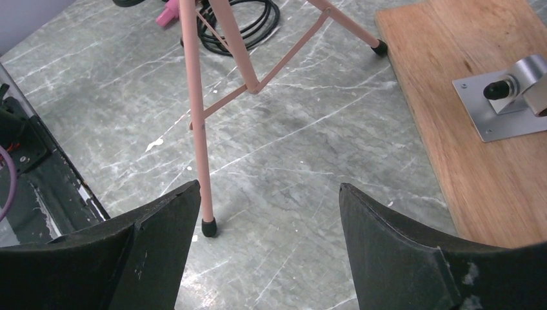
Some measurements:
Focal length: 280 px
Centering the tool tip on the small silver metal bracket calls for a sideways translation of 0.299 meters right.
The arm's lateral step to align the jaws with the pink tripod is 0.048 meters left.
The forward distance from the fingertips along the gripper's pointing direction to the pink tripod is 0.234 meters.
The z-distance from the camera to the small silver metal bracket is 0.357 meters.
